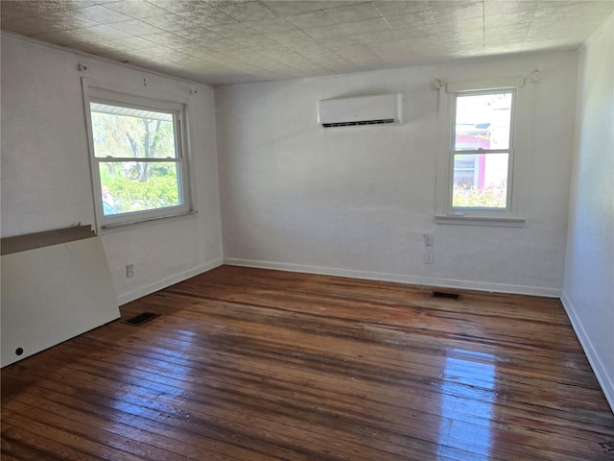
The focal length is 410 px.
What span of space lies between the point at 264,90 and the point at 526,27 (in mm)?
2877

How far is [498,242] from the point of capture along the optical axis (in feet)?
13.6

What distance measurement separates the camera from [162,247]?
177 inches

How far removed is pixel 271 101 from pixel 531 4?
3.00 m

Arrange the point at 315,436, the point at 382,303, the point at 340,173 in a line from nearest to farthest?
the point at 315,436
the point at 382,303
the point at 340,173

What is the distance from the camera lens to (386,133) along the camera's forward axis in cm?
441

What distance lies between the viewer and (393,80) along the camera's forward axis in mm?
4305

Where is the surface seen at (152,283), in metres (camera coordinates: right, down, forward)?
(-1.67, 0.57, 4.36)

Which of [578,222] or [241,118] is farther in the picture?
[241,118]

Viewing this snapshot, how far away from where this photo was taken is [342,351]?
9.63 ft

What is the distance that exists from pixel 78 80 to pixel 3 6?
3.55 ft

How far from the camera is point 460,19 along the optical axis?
9.00ft

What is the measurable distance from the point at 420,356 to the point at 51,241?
2.97 meters

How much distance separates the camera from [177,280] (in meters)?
4.71

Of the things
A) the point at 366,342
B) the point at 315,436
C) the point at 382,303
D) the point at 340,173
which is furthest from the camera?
the point at 340,173

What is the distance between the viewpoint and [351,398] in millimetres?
2354

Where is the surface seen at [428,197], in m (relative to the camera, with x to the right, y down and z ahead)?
(1.30, -0.35, 4.33)

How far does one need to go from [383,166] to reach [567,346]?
2424 mm

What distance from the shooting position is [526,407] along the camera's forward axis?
2225mm

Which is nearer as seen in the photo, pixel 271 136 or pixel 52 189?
pixel 52 189

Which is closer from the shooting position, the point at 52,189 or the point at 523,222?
the point at 52,189

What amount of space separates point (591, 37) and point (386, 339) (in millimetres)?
2855

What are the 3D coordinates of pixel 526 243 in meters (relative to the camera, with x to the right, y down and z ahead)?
(2.18, 0.13, 4.03)
